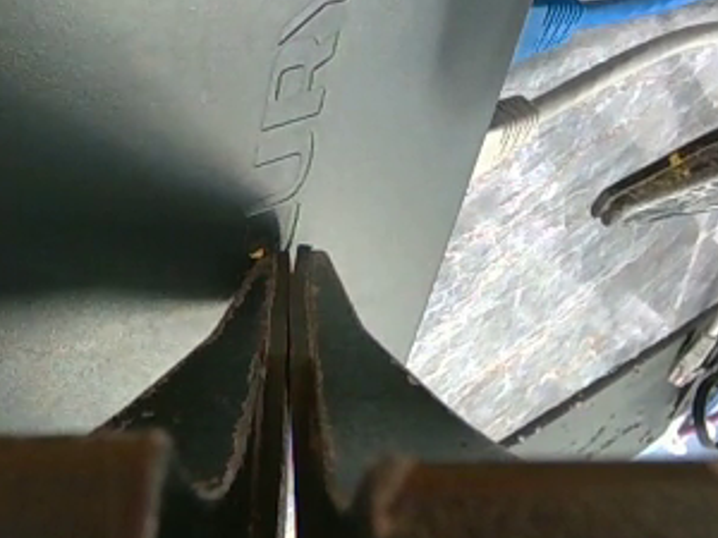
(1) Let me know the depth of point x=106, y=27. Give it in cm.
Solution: approx. 9.7 centimeters
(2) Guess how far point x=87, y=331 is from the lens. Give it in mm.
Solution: approx. 127 millimeters
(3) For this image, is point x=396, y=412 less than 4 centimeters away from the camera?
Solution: no
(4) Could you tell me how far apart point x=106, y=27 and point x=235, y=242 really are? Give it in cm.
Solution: approx. 4.8 centimeters
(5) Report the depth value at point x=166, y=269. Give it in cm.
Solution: approx. 13.1 centimeters
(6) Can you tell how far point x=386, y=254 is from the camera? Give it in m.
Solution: approx. 0.175 meters
